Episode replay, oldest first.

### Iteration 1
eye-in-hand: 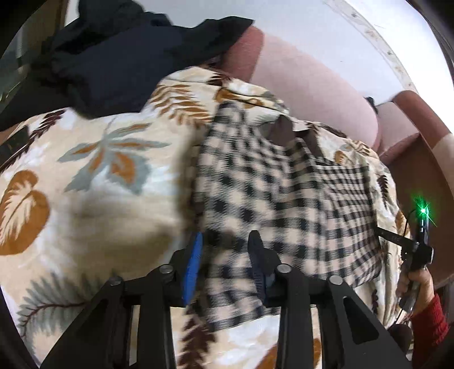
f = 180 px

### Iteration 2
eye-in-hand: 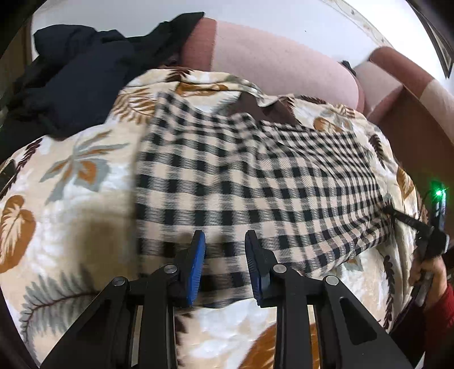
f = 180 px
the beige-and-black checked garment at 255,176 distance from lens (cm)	19.9
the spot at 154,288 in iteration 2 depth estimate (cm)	6.1
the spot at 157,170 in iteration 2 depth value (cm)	15.6
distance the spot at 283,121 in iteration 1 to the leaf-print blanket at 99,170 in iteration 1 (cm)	39.1
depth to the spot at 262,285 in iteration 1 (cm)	7.2
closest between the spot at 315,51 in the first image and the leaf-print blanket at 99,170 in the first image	leaf-print blanket at 99,170 in the first image
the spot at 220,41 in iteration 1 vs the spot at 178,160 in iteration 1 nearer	spot at 178,160 in iteration 1
